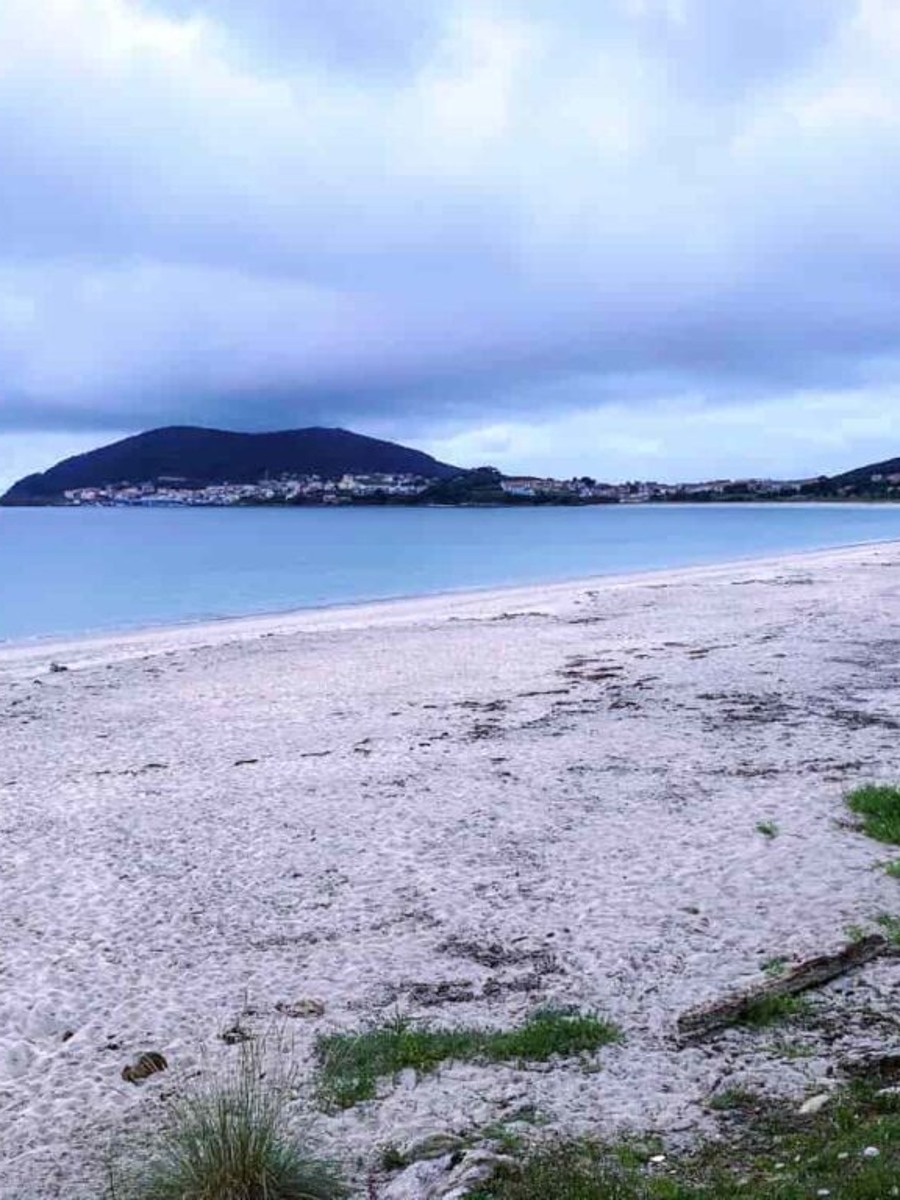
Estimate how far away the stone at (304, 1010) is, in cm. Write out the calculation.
Endpoints: (276, 1011), (326, 1006)
Real size ≈ 36.8 cm
Size in the image = √((326 - 276)² + (1011 - 1006)²) = 50 px
Focal length ≈ 1070 px
Depth = focal length × real size / size in the image = 1070 × 36.8 / 50 = 787.5 cm
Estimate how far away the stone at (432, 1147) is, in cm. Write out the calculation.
Endpoints: (406, 1154), (464, 1140)
Real size ≈ 32.7 cm
Size in the image = √((464 - 406)² + (1154 - 1140)²) = 60 px
Depth = focal length × real size / size in the image = 1070 × 32.7 / 60 = 583.1 cm
